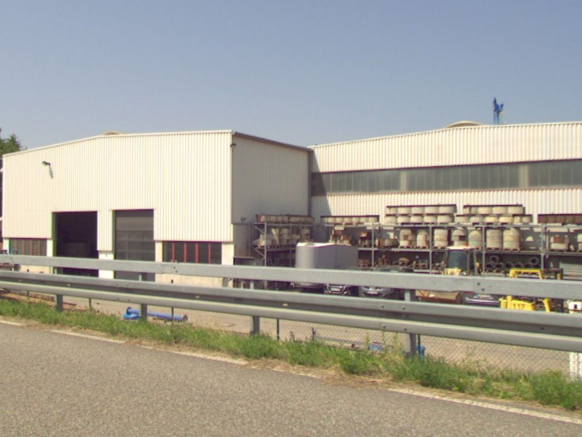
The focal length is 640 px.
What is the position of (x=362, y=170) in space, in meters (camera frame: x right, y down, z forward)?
(4.30, -2.90, 40.68)

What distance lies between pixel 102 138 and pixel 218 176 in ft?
31.1

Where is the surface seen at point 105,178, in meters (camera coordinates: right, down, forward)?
(-11.62, -2.43, 39.16)

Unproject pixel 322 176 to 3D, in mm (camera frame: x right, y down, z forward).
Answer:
(1946, -2585, 41967)

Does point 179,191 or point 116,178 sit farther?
point 116,178

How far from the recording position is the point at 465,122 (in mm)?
38764

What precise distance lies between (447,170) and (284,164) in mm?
9301

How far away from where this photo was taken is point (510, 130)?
36.5m

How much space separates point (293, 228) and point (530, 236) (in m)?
12.8

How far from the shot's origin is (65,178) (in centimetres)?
4105

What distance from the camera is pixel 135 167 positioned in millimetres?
37975

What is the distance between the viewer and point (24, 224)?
43066mm

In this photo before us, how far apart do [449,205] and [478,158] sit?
10.3 ft

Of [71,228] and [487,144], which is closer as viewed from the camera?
[487,144]

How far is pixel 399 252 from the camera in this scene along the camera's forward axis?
39251mm

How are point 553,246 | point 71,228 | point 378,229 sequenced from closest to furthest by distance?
point 553,246 < point 378,229 < point 71,228

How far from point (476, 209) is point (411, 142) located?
5.75 metres

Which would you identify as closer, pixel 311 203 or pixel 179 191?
pixel 179 191

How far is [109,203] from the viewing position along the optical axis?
38947mm

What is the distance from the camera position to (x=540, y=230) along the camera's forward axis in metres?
35.6

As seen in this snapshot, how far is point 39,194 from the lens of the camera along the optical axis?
4241cm

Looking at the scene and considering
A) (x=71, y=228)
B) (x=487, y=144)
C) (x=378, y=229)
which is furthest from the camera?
(x=71, y=228)

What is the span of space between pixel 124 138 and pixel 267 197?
9508mm
